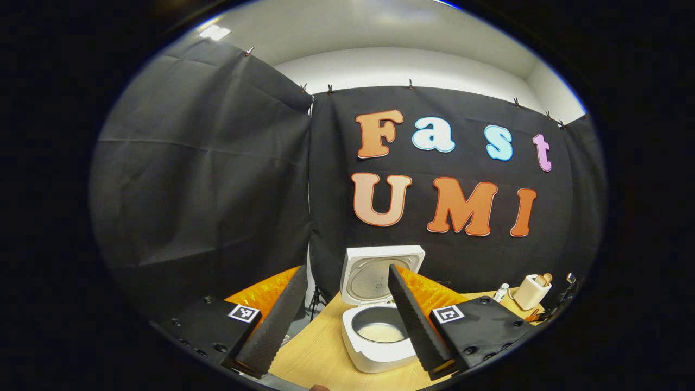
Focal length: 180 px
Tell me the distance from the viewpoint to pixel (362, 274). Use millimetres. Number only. 421
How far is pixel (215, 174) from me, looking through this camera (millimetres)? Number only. 498
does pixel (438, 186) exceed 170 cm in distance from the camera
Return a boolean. false
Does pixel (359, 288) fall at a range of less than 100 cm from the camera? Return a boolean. true
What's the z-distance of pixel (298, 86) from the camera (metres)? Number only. 0.914
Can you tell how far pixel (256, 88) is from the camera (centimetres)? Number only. 60.5
